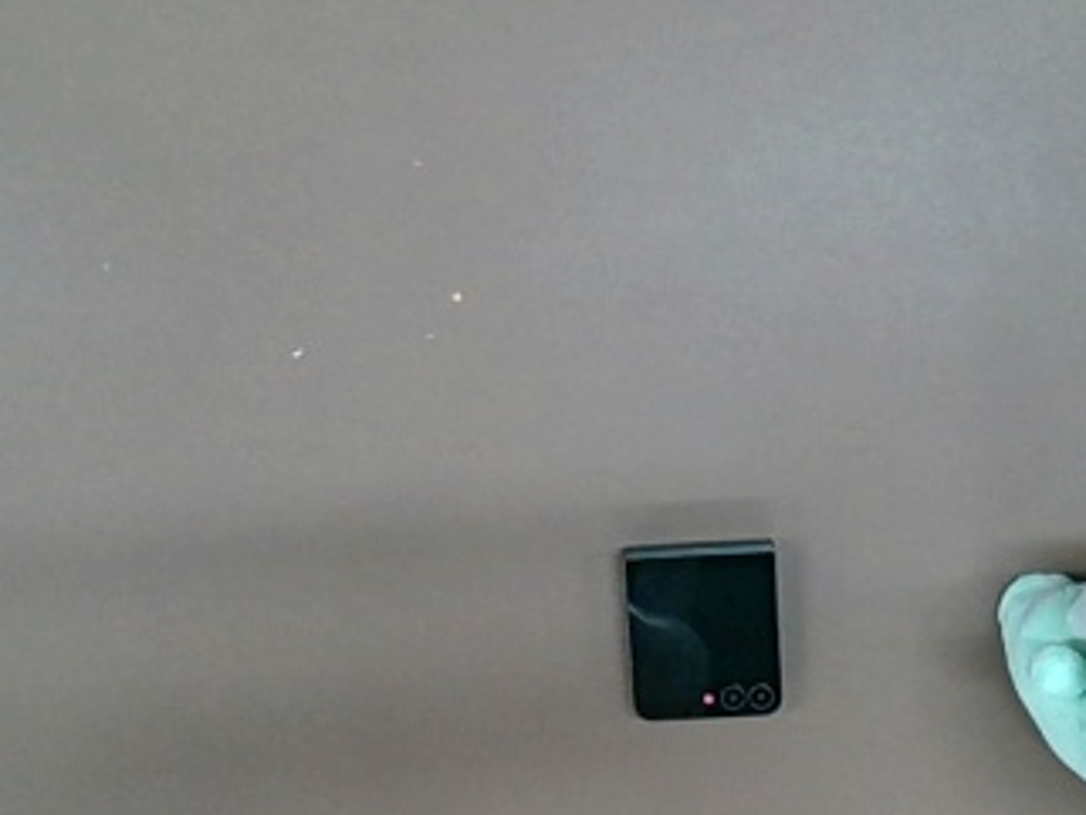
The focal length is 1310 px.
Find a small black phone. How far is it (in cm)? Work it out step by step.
Position in the image: (702, 603)
Endpoints: (699, 546), (707, 719)
Size in pixels = √((707 - 699)² + (719 - 546)²) = 173 px
Real size ≈ 8.3 cm
Distance from the camera = focal length × real size / size in pixels = 1310 × 8.3 / 173 = 62.8 cm
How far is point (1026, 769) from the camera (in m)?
0.635
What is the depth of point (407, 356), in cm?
61.6
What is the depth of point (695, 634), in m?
0.618
